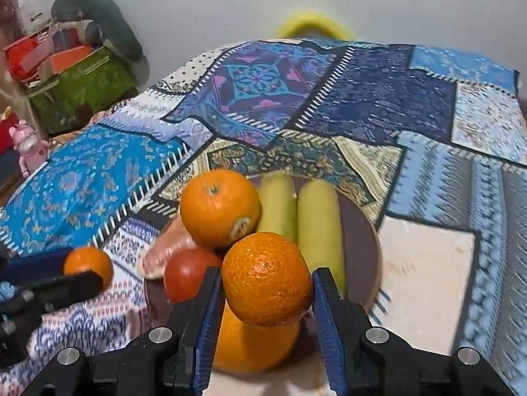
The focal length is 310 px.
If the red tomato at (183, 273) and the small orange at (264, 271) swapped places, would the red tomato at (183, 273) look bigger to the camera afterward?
yes
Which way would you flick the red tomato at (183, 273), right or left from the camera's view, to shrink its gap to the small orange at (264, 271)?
right
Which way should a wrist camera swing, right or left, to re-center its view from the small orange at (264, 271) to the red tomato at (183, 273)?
left
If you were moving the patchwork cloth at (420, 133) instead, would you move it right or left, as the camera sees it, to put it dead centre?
left
